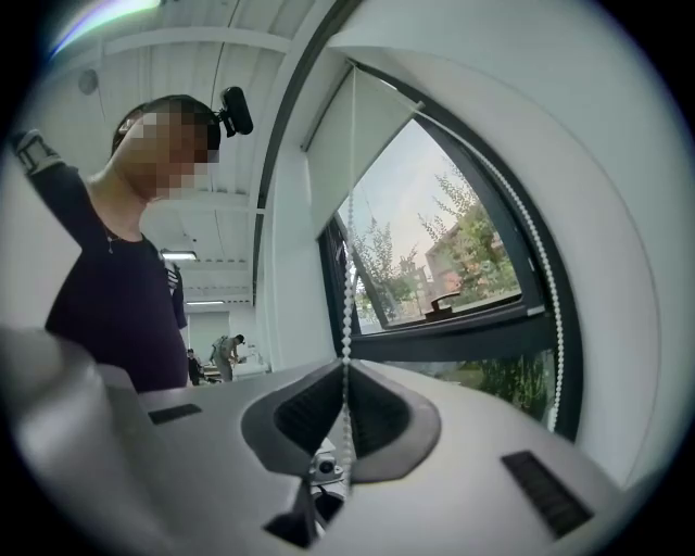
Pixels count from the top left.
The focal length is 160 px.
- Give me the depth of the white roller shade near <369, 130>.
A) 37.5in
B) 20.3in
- B) 20.3in
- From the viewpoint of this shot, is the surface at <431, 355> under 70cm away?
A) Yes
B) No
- A) Yes
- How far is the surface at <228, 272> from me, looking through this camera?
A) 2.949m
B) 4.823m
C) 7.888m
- A) 2.949m
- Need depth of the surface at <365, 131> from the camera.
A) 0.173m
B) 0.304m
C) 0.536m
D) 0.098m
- C) 0.536m
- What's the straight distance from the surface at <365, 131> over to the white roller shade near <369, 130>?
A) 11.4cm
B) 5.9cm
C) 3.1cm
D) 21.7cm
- C) 3.1cm
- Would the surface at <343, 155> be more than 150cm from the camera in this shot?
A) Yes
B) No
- B) No
